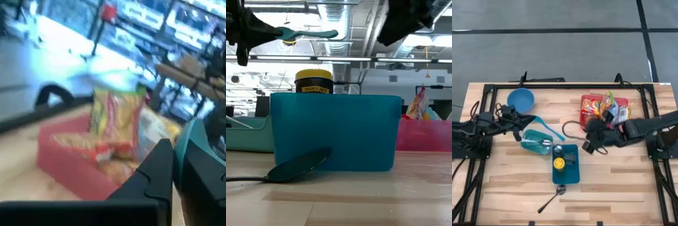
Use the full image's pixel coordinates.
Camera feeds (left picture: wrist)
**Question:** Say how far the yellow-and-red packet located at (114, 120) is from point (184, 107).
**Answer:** 2.57 m

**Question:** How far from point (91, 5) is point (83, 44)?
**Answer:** 0.71 m

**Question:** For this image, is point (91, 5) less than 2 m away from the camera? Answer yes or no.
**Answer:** no

